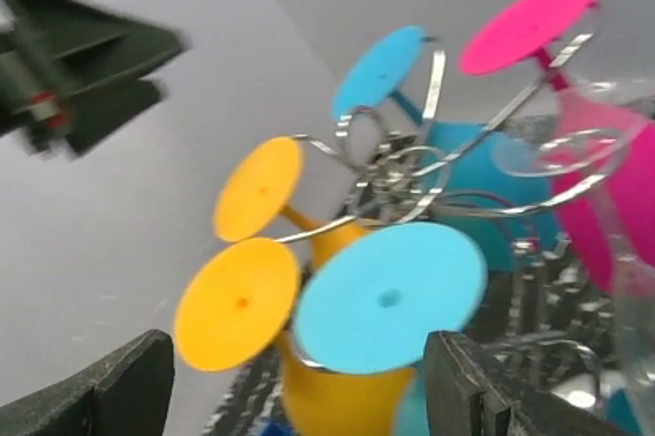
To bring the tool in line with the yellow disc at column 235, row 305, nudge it left.
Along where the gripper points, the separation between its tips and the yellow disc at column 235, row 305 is 11 cm.
